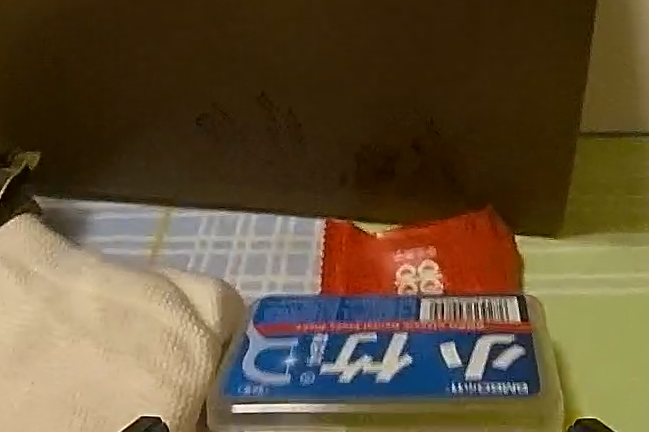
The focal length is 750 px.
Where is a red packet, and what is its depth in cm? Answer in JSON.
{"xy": [456, 256], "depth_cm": 22.4}
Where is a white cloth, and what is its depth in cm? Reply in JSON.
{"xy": [45, 346], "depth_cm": 17.4}
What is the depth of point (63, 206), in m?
0.289
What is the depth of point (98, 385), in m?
0.172
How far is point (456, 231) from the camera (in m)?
0.229
